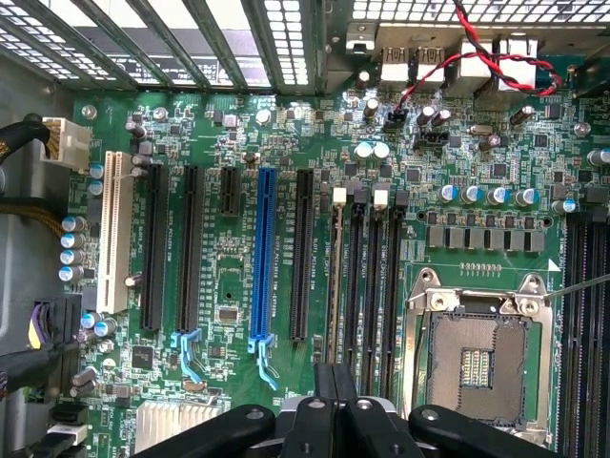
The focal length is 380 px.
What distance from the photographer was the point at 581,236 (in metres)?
0.20

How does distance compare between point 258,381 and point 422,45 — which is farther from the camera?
point 258,381

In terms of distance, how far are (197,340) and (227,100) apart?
135 millimetres

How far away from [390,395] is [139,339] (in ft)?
0.47

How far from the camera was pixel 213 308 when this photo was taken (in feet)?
0.69

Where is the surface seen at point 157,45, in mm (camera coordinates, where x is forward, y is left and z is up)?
(175, 69, 88)

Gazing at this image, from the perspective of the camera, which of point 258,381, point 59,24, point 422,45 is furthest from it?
point 258,381

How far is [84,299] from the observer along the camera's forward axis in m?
0.21

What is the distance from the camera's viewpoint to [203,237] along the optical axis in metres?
0.21

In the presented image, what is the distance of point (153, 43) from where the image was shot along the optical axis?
0.17 m

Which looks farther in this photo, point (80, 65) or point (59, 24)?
point (80, 65)

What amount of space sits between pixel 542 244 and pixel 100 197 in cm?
24.2

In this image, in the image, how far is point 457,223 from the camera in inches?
7.97

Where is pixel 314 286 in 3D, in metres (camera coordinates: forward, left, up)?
(0.206, -0.005, -0.029)

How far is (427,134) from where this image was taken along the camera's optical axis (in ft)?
0.65

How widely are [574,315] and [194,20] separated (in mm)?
229

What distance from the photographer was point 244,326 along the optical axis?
20.8 centimetres
